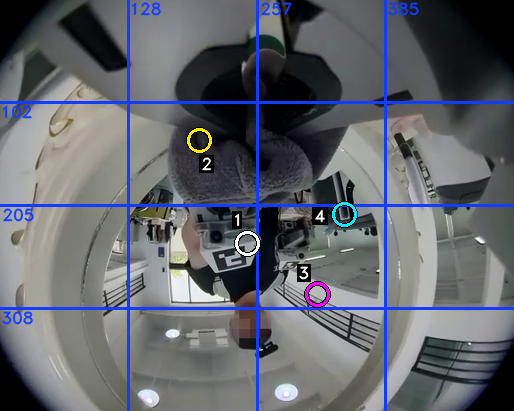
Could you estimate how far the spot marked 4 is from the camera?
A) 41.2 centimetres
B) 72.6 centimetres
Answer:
B
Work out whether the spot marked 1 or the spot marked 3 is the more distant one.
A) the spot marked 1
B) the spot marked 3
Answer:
B
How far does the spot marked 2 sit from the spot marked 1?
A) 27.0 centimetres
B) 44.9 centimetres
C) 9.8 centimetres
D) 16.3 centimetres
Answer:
D
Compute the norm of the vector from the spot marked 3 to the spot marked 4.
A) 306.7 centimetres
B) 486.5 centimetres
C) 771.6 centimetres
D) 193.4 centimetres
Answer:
A
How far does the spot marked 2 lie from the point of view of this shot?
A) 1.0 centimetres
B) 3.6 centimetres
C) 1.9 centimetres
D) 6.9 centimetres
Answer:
D
